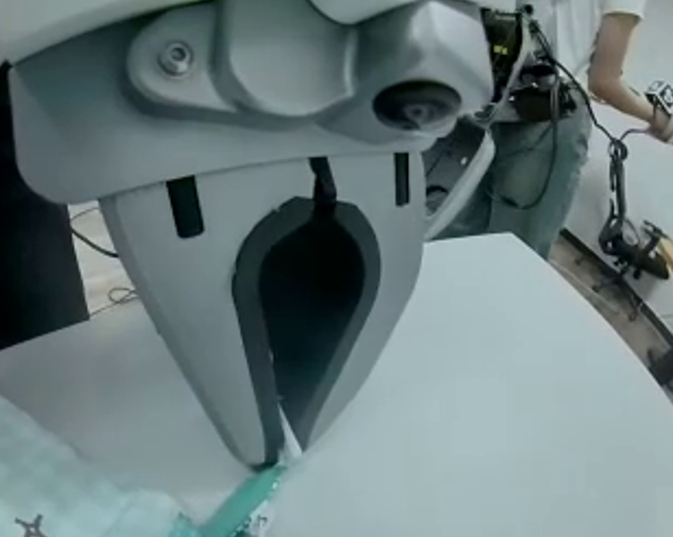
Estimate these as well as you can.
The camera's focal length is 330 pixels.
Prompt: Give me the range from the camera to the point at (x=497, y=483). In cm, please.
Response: Around 13.4 cm

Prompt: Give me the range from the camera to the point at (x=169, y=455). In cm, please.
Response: Around 10.4 cm

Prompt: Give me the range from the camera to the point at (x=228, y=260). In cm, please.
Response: Around 9.6 cm

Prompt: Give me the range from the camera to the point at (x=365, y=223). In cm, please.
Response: Around 11.9 cm

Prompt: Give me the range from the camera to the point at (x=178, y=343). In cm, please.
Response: Around 9.0 cm

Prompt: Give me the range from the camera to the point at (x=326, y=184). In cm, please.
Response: Around 11.2 cm

